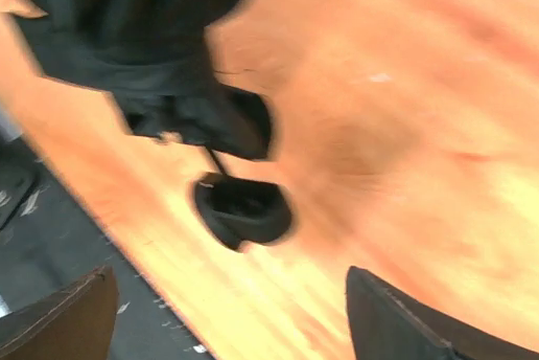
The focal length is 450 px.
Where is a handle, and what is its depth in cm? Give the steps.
Location: (243, 209)
Edge pixels: (194, 186), (285, 233)
Apparent span = √((285 − 194)² + (233 − 186)²) = 102 px
Actual span ≈ 5.5 cm
Depth = focal length × actual span ÷ apparent span = 450 × 5.5 ÷ 102 = 24.3 cm
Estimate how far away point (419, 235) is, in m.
0.27
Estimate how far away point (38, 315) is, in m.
0.10
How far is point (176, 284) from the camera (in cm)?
33.2
